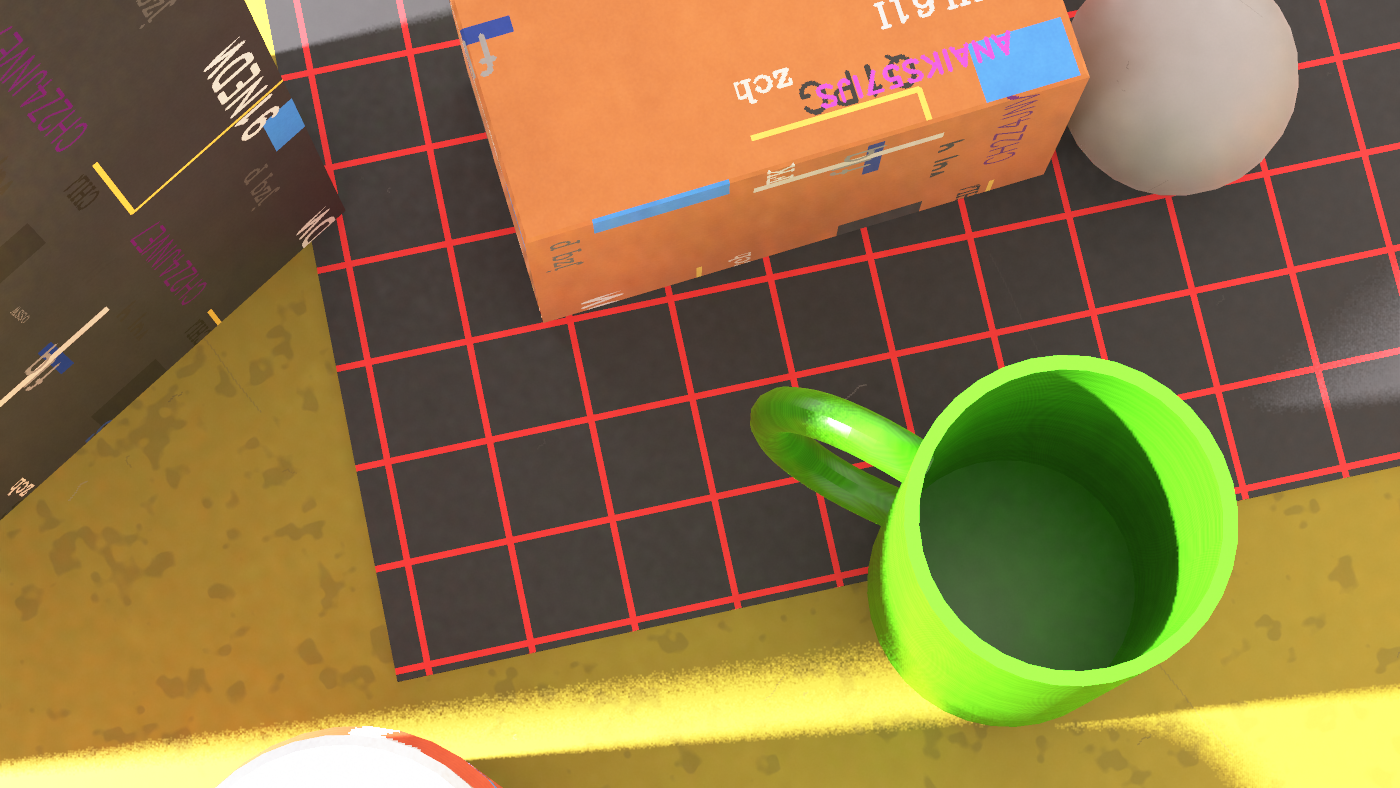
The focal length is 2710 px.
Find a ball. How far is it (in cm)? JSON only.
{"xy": [1183, 90], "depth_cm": 61.9}
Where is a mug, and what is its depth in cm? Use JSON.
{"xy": [1026, 530], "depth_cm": 65.0}
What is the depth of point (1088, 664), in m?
0.64
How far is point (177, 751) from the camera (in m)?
0.64
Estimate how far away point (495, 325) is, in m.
0.66
